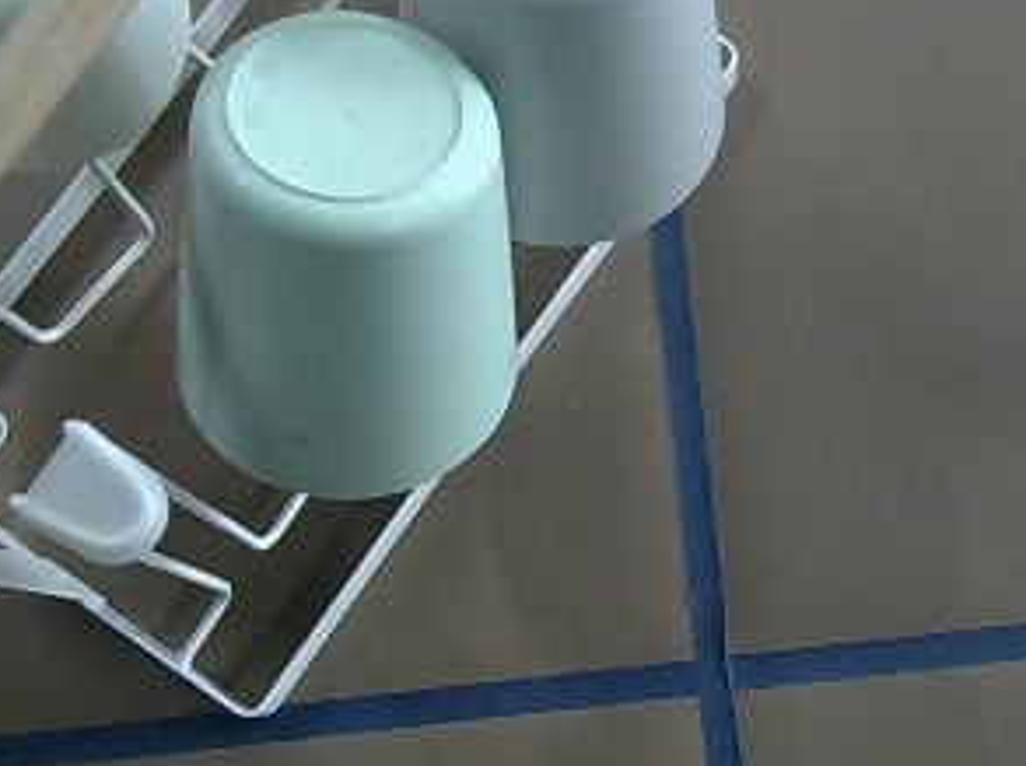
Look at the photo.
The span of the cup @ 344,267 from edge to edge is 0.062 m.
The actual length of the cup @ 344,267 is close to 0.100 m.
The range from the camera to the cup @ 344,267 is 0.299 m.
